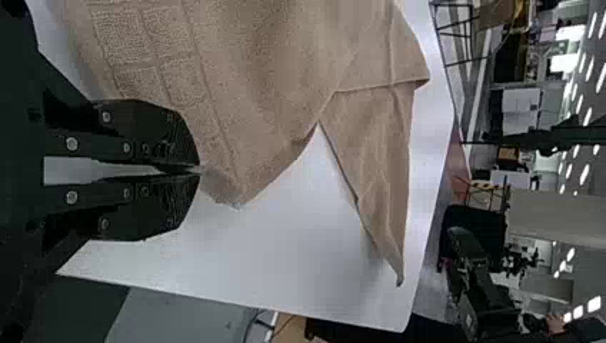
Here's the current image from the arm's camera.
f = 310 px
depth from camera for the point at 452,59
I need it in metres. 4.22 meters
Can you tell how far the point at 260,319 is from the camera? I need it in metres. 1.56 meters
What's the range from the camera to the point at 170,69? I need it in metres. 0.20 meters
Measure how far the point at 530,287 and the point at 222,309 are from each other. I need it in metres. 9.00 meters
